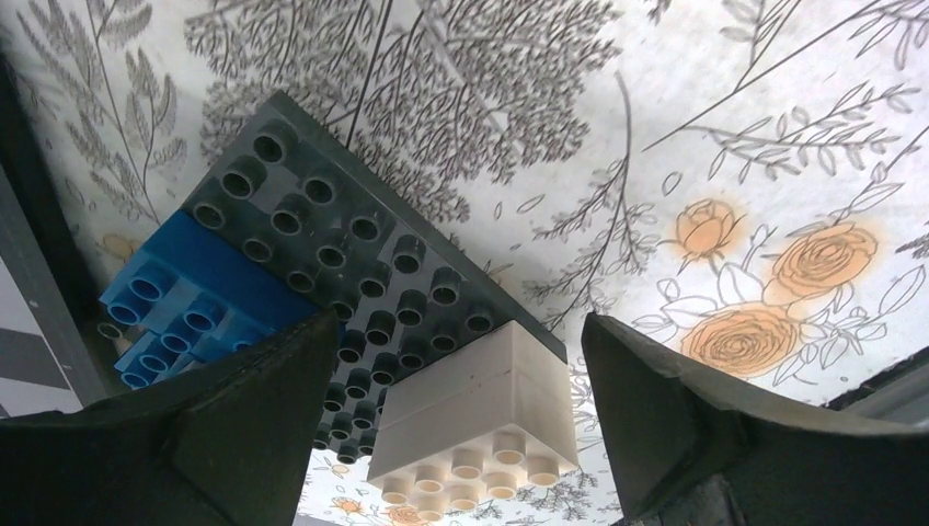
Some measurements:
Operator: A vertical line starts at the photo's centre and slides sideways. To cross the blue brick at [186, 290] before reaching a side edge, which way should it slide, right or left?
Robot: Left.
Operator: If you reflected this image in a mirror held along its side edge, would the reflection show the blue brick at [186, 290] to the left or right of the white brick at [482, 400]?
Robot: Right.
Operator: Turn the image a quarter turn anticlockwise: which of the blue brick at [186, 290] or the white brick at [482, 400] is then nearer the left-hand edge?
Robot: The blue brick.
